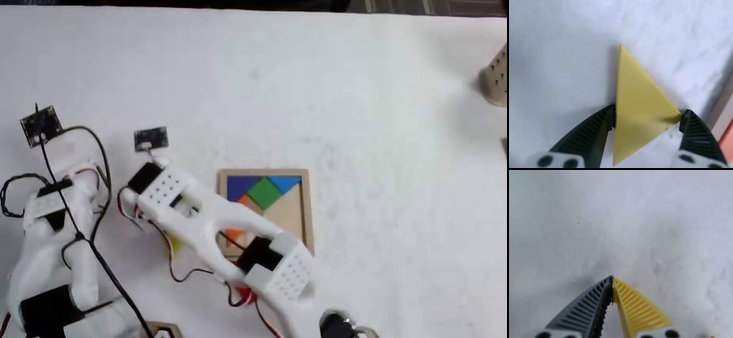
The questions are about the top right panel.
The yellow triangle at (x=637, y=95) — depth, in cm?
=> 11.2 cm
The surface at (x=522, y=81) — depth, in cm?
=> 12.0 cm
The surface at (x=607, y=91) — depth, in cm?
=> 12.3 cm
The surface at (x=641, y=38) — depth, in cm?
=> 10.4 cm
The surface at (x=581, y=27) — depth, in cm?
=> 10.3 cm
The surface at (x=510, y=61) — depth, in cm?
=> 11.4 cm
